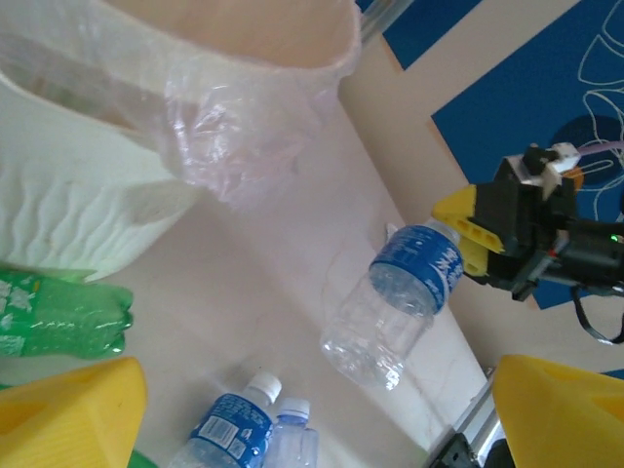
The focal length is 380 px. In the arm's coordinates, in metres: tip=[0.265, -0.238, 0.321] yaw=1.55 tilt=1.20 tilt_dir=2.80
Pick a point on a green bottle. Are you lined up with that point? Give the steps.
Green bottle: pixel (58, 317)
Going straight down, the gripper lands: below the image
Error right in the image ≈ -0.047 m
Error up in the image ≈ 0.088 m
Image right, in the arm's axes = (cos(yaw), sin(yaw)) = (cos(1.55), sin(1.55)) = (0.021, 1.000)
Image up, in the arm's axes = (-sin(yaw), cos(yaw)) = (-1.000, 0.021)
Move = error right · image right + error up · image up = -0.047 · (0.021, 1.000) + 0.088 · (-1.000, 0.021) = (-0.089, -0.045) m
Goal = tip + move = (0.265, -0.238) + (-0.089, -0.045) = (0.176, -0.283) m
Distance to move = √((-0.089)² + (-0.045)²) = 0.100 m
Lined up (within 0.02 m)? 0.100 ≥ 0.02, so no
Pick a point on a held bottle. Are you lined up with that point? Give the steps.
Held bottle: pixel (400, 302)
Going straight down, the gripper lands: below the image
Error right in the image ≈ 0.141 m
Error up in the image ≈ 0.093 m
Image right, in the arm's axes = (cos(yaw), sin(yaw)) = (cos(1.55), sin(1.55)) = (0.021, 1.000)
Image up, in the arm's axes = (-sin(yaw), cos(yaw)) = (-1.000, 0.021)
Move = error right · image right + error up · image up = 0.141 · (0.021, 1.000) + 0.093 · (-1.000, 0.021) = (-0.090, 0.143) m
Goal = tip + move = (0.265, -0.238) + (-0.090, 0.143) = (0.175, -0.095) m
Distance to move = √((-0.090)² + 0.143²) = 0.169 m
Lined up (within 0.02 m)? 0.169 ≥ 0.02, so no
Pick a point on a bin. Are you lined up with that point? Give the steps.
Bin: pixel (88, 195)
Going straight down, the gripper lands: below the image
Error right in the image ≈ -0.061 m
Error up in the image ≈ 0.115 m
Image right, in the arm's axes = (cos(yaw), sin(yaw)) = (cos(1.55), sin(1.55)) = (0.021, 1.000)
Image up, in the arm's axes = (-sin(yaw), cos(yaw)) = (-1.000, 0.021)
Move = error right · image right + error up · image up = -0.061 · (0.021, 1.000) + 0.115 · (-1.000, 0.021) = (-0.116, -0.059) m
Goal = tip + move = (0.265, -0.238) + (-0.116, -0.059) = (0.149, -0.297) m
Distance to move = √((-0.116)² + (-0.059)²) = 0.130 m
Lined up (within 0.02 m)? 0.130 ≥ 0.02, so no
